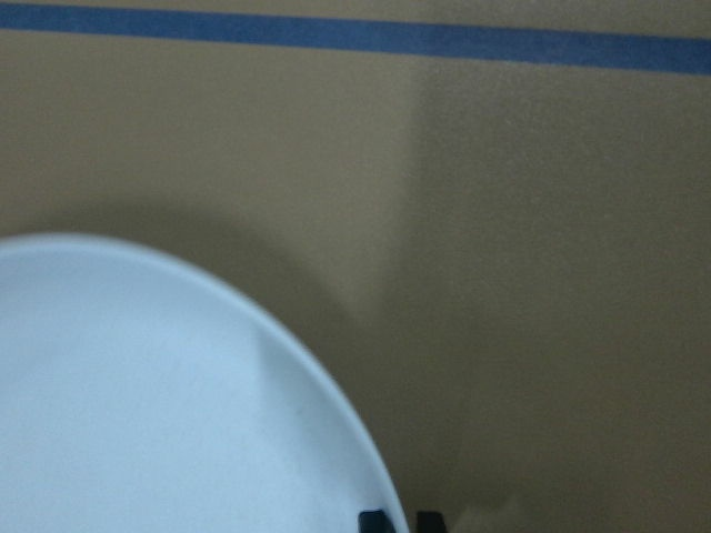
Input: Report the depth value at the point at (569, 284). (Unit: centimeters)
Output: 15 cm
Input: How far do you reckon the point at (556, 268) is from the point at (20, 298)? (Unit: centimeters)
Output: 18 cm
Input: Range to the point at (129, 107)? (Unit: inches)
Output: 7 in
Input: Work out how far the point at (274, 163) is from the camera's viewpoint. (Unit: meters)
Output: 0.17 m
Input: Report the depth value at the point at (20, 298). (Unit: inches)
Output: 7 in
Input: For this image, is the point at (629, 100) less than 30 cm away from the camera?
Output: yes
